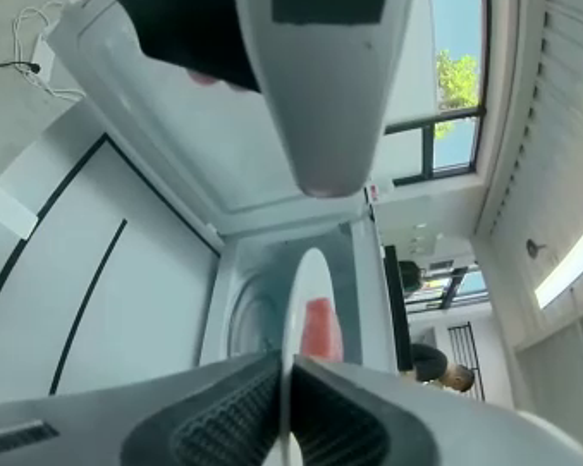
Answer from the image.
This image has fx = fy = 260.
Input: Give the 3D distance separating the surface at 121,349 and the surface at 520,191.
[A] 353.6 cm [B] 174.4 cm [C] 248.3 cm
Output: A
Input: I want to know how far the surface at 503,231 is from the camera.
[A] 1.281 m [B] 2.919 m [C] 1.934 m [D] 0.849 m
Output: B
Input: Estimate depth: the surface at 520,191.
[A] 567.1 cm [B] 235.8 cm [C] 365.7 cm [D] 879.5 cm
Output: B
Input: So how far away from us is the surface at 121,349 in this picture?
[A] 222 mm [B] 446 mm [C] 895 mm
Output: A
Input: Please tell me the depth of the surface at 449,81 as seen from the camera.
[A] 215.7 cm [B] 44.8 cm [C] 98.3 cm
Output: A
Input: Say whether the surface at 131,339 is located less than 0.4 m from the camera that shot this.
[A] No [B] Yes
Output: B
